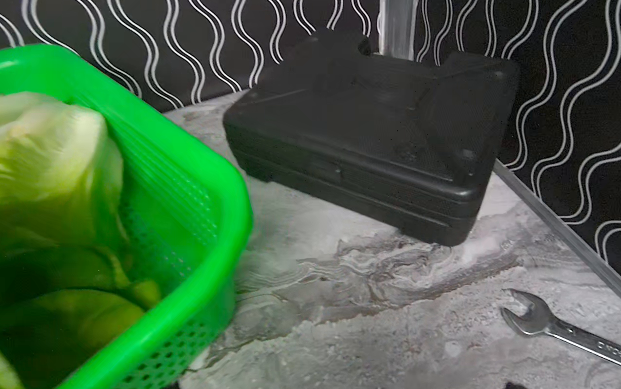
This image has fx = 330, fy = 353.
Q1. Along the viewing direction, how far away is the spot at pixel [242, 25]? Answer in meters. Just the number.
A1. 0.460

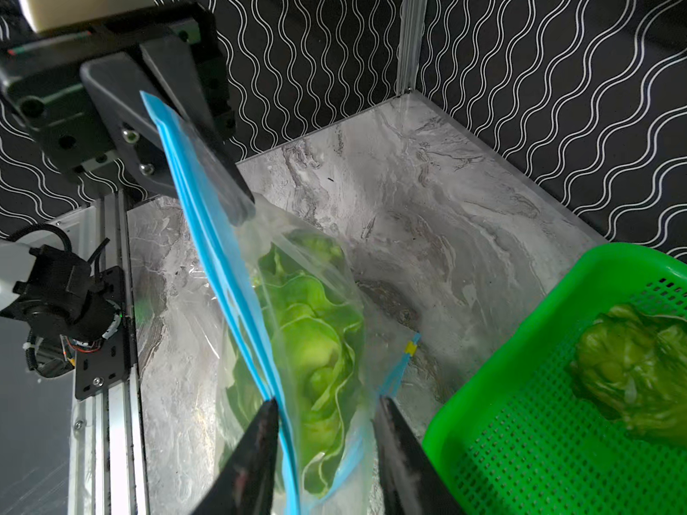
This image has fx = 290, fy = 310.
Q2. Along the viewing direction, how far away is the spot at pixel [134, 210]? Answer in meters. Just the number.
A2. 0.579

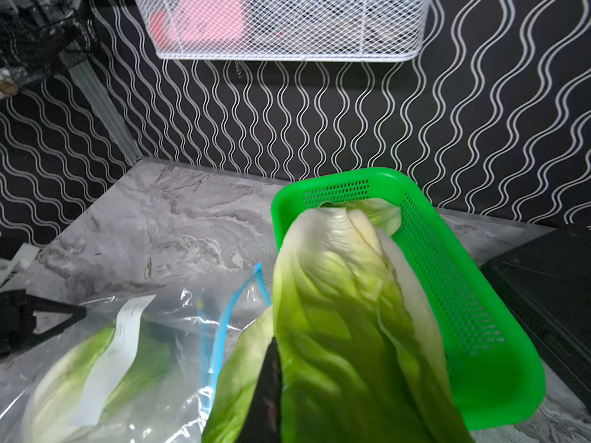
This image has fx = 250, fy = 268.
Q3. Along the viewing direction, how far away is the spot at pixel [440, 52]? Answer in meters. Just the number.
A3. 0.403

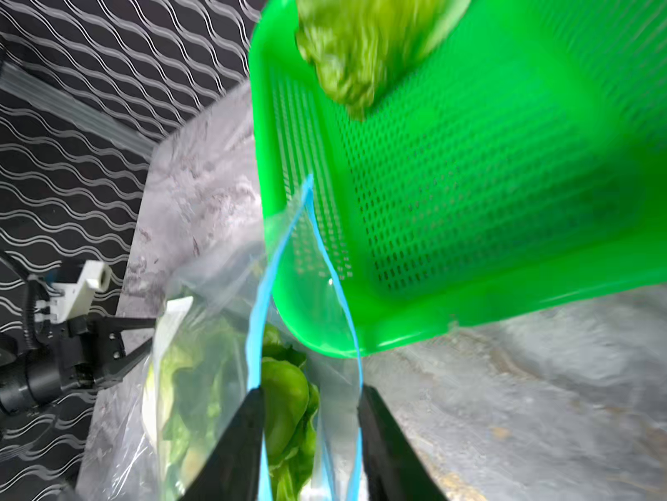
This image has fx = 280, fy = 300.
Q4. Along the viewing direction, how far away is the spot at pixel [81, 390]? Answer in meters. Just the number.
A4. 0.287

